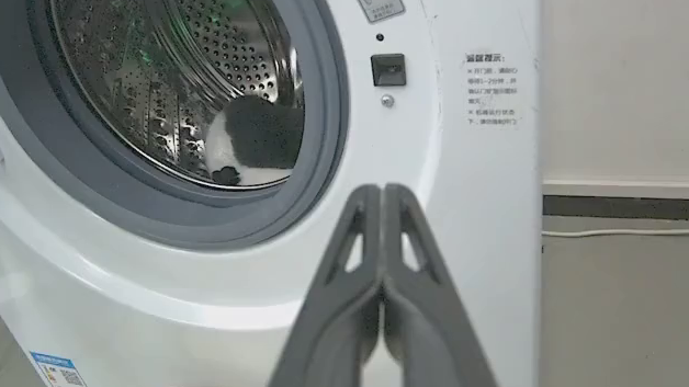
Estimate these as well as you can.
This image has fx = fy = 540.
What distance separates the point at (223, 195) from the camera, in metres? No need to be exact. 0.56 m
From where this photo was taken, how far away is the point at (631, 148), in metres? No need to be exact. 0.86 m
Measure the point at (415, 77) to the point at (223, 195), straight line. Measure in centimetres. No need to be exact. 28 cm
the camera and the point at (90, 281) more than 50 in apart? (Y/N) N
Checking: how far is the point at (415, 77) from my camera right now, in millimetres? 351 mm
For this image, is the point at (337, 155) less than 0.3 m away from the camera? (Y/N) N
